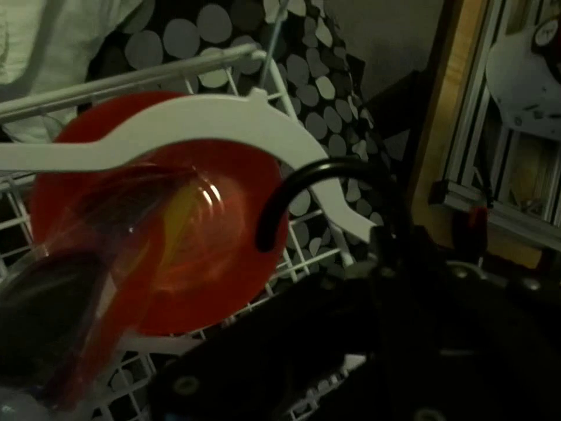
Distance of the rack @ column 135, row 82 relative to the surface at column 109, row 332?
I'd say 5.7 in.

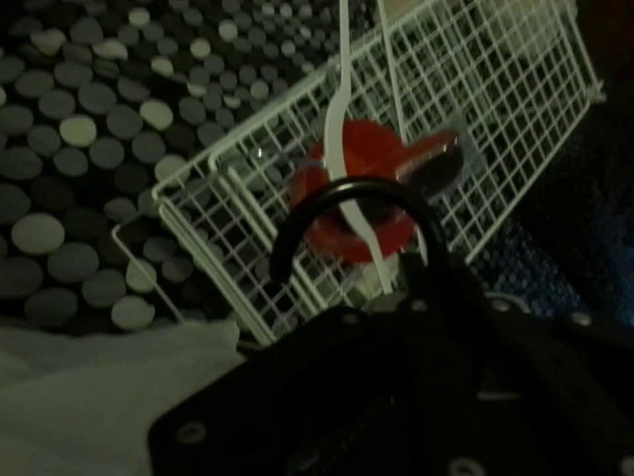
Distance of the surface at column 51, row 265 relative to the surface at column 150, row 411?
I'd say 11.7 in.

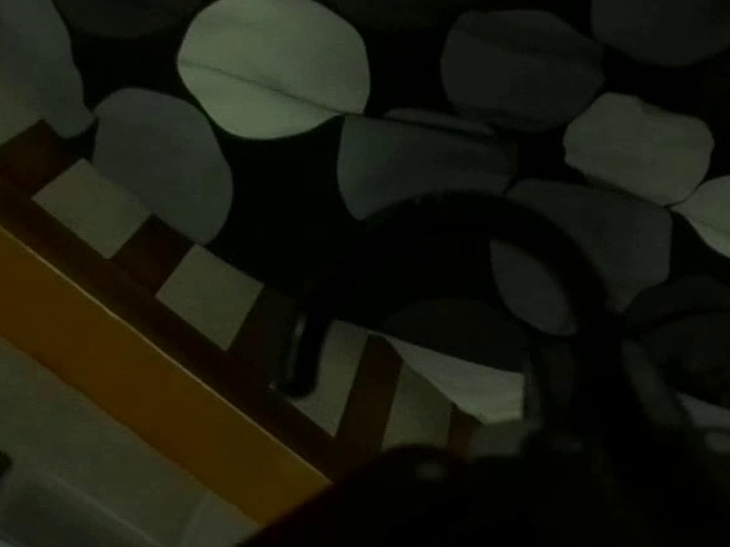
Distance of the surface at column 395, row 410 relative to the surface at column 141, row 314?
I'd say 9.7 in.

